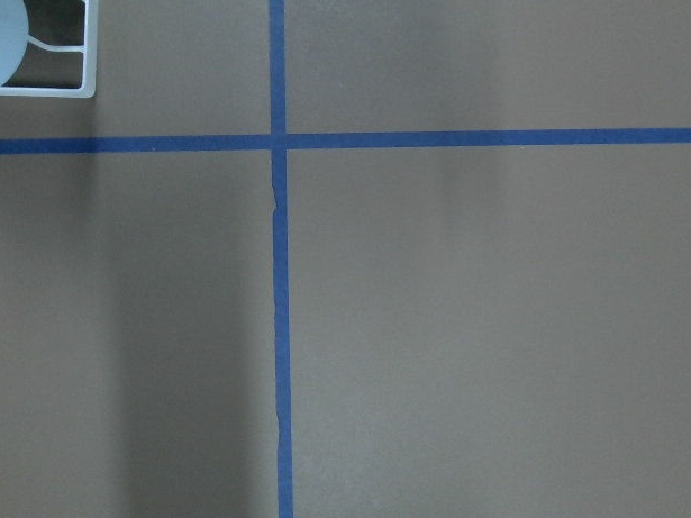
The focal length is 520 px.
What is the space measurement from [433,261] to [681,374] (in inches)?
7.33

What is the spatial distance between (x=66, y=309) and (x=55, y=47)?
0.168 meters

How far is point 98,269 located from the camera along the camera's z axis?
34.1 centimetres

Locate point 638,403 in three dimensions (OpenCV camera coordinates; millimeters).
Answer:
(199, 98, 349)

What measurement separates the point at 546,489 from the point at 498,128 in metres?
0.245

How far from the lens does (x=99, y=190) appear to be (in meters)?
0.339

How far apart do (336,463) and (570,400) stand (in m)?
0.163

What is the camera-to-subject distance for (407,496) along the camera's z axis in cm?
35.1

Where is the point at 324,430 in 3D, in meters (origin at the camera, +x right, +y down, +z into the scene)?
(-0.014, 0.115, 0.348)

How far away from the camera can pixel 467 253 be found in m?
0.344

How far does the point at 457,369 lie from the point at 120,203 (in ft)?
0.814

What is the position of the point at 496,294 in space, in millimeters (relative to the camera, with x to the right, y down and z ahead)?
(100, 24, 345)

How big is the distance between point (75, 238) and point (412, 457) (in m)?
0.267

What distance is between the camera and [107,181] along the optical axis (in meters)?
0.339

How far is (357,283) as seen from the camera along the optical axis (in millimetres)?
344

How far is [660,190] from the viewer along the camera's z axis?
0.343m

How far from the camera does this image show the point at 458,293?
0.345m

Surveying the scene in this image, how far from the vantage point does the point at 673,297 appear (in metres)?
0.347
